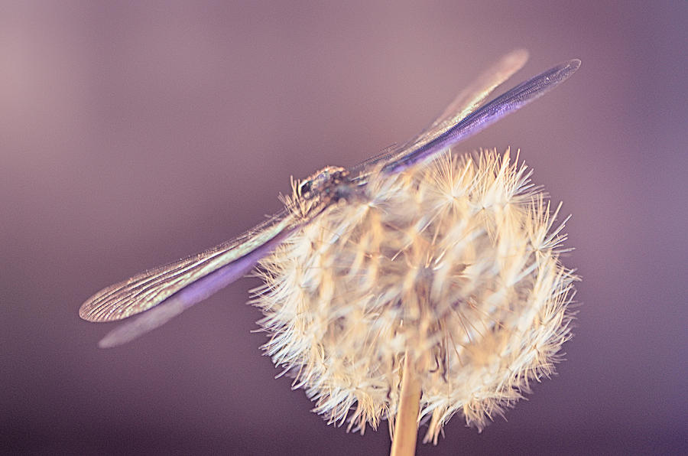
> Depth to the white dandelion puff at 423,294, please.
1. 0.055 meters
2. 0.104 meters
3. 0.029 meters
2.
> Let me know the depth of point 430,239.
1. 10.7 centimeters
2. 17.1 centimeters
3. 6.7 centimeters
1.
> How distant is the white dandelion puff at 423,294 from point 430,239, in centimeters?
0.7 centimeters.
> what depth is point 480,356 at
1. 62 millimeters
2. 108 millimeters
2.
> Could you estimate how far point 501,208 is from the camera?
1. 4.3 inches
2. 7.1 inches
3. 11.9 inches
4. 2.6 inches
1.
